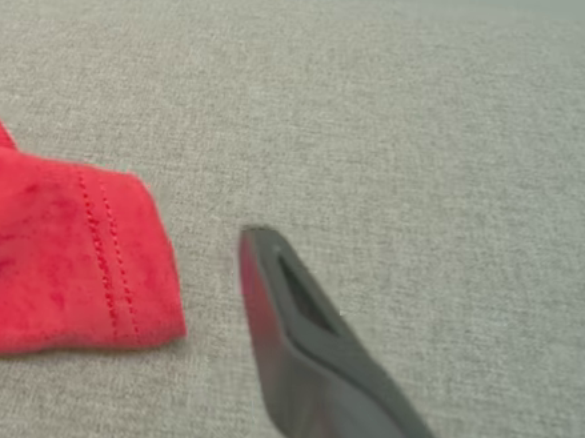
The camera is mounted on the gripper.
- farther item, the surface at (55, 188) vs the surface at (297, 5): The surface at (297, 5).
- the surface at (297, 5) to the surface at (55, 188) straight line: 21.9 cm.
- the surface at (155, 401) depth (from camera): 15.6 cm.
